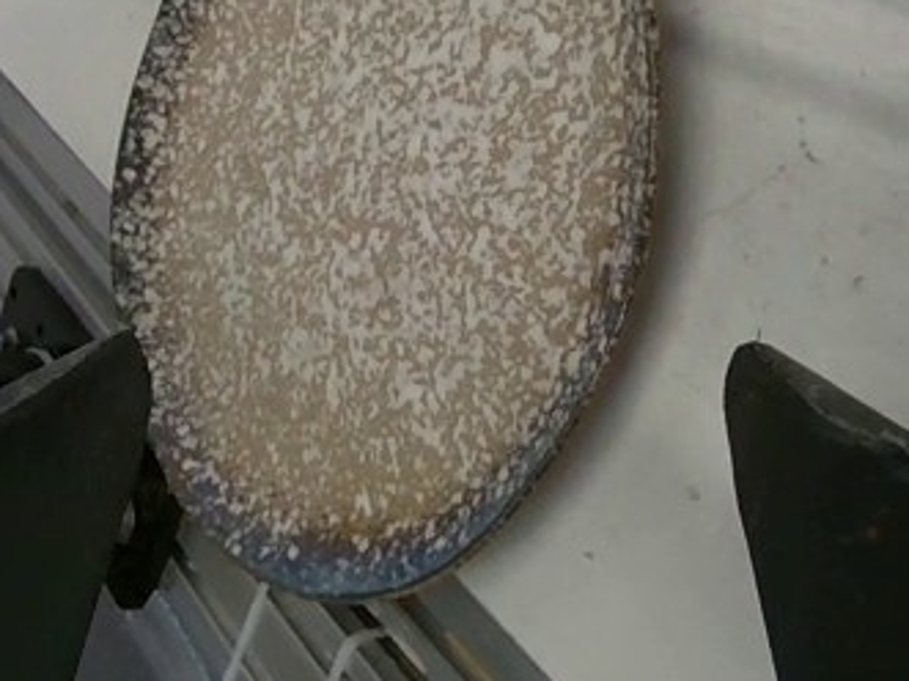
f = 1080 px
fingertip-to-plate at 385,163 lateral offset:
Left: 2.6 cm.
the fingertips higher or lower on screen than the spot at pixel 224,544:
Higher.
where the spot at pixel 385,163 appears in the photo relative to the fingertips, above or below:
Above.
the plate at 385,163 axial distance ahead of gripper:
15.9 cm.
